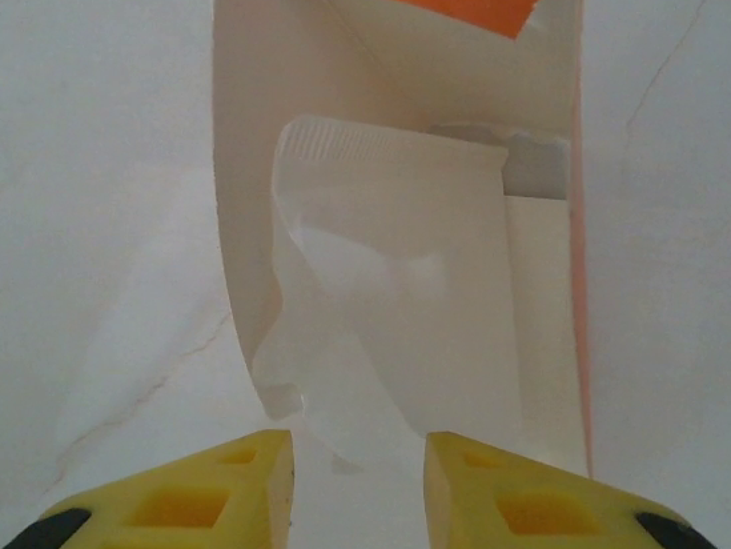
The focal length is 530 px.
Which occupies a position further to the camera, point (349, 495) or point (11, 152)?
point (11, 152)

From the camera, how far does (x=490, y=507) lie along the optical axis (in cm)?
6.7

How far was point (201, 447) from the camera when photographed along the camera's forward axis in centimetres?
21.2

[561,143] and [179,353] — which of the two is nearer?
[561,143]

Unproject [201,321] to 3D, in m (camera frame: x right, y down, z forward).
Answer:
(-0.067, 0.019, 0.212)

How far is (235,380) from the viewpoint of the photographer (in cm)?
20.9

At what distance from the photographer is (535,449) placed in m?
0.19

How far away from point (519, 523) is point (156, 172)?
0.20m

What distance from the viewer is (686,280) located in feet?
0.59

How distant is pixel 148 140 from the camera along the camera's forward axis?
0.22 metres

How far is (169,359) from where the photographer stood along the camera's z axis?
21.5cm

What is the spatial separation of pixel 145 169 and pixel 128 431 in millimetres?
110

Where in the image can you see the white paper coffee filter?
(388,307)

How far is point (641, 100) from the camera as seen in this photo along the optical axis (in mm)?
182

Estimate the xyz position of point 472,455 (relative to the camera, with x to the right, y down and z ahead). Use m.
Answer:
(0.016, 0.028, 0.081)

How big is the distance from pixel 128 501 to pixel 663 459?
0.18 m

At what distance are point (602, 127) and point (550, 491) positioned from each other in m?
0.15

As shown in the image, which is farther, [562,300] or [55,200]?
[55,200]
